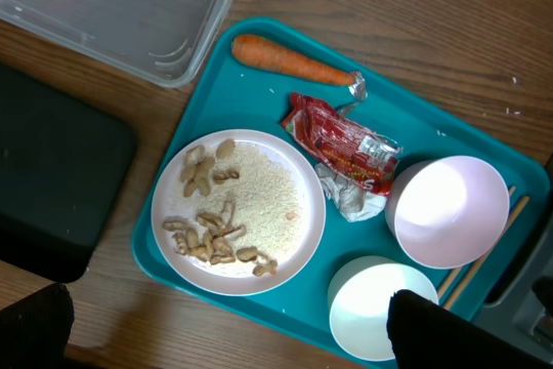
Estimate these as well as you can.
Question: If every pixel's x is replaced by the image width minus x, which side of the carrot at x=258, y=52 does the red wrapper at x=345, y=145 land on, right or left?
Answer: left

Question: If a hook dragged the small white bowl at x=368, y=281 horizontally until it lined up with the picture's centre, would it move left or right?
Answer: left

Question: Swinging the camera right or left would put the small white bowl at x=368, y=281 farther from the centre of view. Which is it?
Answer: left

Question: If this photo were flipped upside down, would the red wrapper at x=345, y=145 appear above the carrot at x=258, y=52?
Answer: yes

